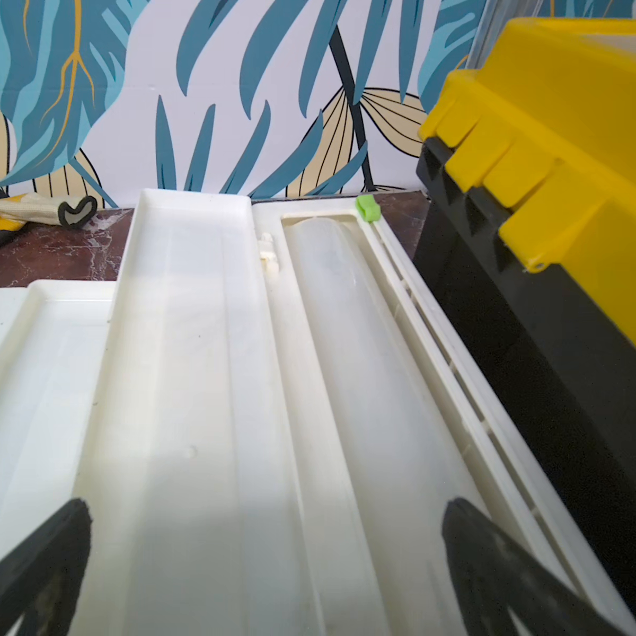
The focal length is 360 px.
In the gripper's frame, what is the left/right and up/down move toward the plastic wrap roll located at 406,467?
Right by 2.2 inches, then down by 1.0 inches.
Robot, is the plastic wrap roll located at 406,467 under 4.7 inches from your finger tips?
Yep.
